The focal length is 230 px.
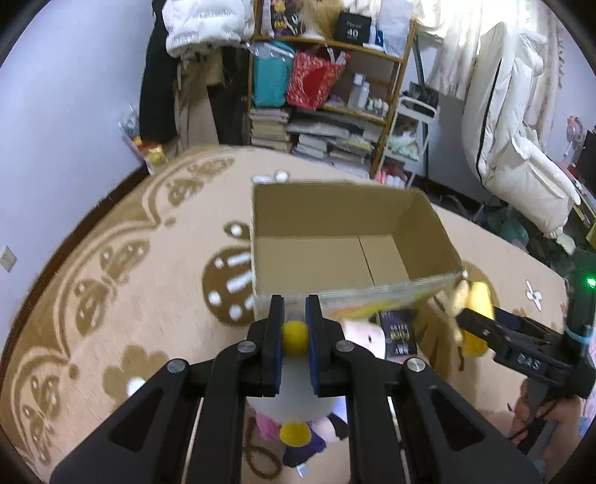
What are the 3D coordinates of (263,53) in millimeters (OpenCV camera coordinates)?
(-133, -816, 732)

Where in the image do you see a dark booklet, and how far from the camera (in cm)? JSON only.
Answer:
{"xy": [400, 335], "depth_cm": 23.9}

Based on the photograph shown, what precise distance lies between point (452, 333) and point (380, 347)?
0.169 meters

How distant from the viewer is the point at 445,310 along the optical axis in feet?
1.001

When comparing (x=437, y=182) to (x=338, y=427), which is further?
(x=437, y=182)

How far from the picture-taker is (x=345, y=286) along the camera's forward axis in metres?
0.312

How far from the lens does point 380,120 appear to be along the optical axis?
900 mm

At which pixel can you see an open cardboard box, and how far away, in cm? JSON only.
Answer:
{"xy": [346, 209], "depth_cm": 31.6}

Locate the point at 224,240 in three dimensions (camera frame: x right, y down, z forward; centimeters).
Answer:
(-10.6, -0.4, 33.9)

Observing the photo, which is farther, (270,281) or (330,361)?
(270,281)

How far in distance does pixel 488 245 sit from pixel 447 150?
97.6 centimetres

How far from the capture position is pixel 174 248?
12.61 inches

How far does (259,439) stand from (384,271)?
291 mm

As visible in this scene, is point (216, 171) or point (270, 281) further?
point (216, 171)

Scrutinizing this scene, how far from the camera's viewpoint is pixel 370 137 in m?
1.042

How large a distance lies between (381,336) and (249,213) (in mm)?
281

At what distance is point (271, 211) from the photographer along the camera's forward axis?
30.1 cm

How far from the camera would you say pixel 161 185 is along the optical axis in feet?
1.445

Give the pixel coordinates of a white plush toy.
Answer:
[294, 395]

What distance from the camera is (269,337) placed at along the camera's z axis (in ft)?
0.271

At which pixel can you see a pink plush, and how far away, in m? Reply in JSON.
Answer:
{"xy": [363, 337], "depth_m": 0.224}
